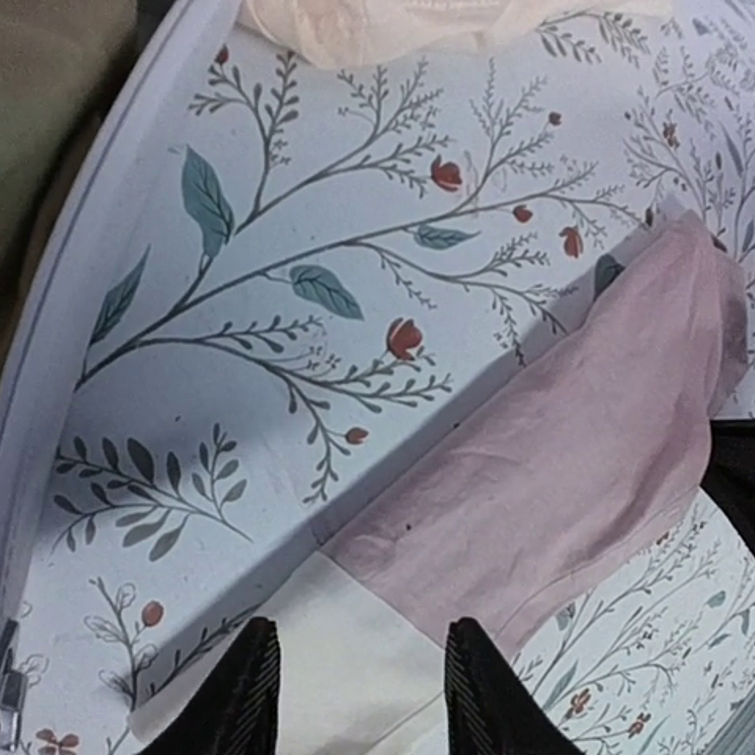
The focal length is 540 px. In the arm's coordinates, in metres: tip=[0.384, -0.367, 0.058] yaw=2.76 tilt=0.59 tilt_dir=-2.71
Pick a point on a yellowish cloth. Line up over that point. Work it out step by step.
Yellowish cloth: at (337, 32)
Spot straight below the gripper: (285, 553)
Error right in the image ≈ 0.007 m
Error up in the image ≈ 0.140 m
Image right, in the arm's axes = (cos(yaw), sin(yaw)) = (cos(2.76), sin(2.76)) = (-0.928, 0.372)
Image up, in the arm's axes = (-sin(yaw), cos(yaw)) = (-0.372, -0.928)
Move = error right × image right + error up × image up = 0.007 × (-0.928, 0.372) + 0.140 × (-0.372, -0.928) = (-0.059, -0.127) m
Target = tip + move = (0.384, -0.367) + (-0.059, -0.127) = (0.325, -0.494) m
Length of the move = √((-0.059)² + (-0.127)²) = 0.140 m
Lined up to begin with (within 0.02 m)? 0.140 ≥ 0.02, so no
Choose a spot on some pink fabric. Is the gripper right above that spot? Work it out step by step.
Pink fabric: at (578, 464)
Spot straight below the gripper: (285, 553)
Error right in the image ≈ 0.097 m
Error up in the image ≈ 0.018 m
Image right, in the arm's axes = (cos(yaw), sin(yaw)) = (cos(2.76), sin(2.76)) = (-0.928, 0.372)
Image up, in the arm's axes = (-sin(yaw), cos(yaw)) = (-0.372, -0.928)
Move = error right × image right + error up × image up = 0.097 × (-0.928, 0.372) + 0.018 × (-0.372, -0.928) = (-0.097, 0.019) m
Target = tip + move = (0.384, -0.367) + (-0.097, 0.019) = (0.287, -0.348) m
Length of the move = √((-0.097)² + 0.019²) = 0.099 m
Lined up (within 0.02 m)? 0.099 ≥ 0.02, so no
